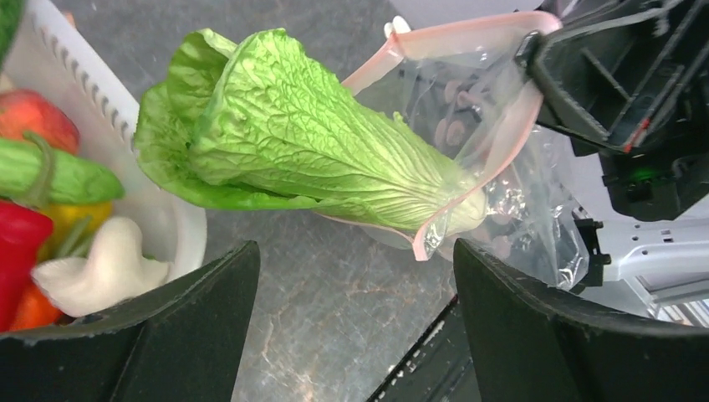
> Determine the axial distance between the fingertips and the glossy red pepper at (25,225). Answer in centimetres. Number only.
5.3
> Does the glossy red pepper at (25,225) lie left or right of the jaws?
left
